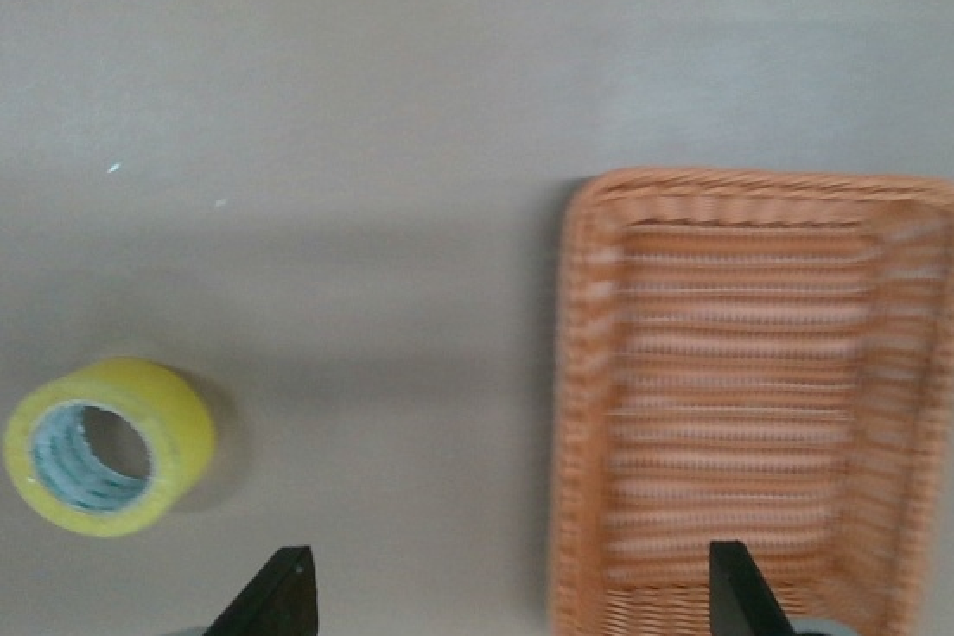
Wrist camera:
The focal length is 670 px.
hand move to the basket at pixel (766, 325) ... Right: 157 millimeters, up: 16 millimeters and forward: 296 millimeters
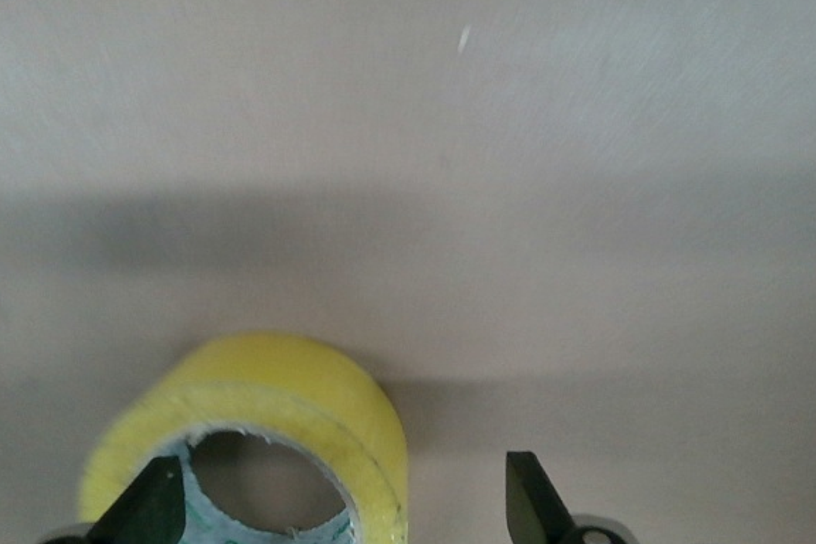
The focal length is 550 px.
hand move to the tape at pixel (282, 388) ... Left: 19 millimeters, up: 22 millimeters and forward: 5 millimeters
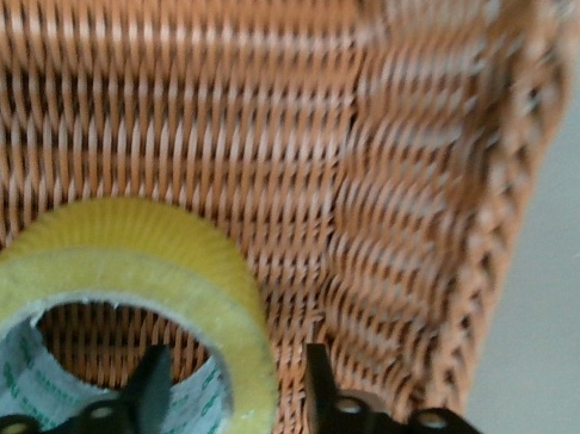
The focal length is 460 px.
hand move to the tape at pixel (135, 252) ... Left: 27 millimeters, up: 48 millimeters and back: 24 millimeters
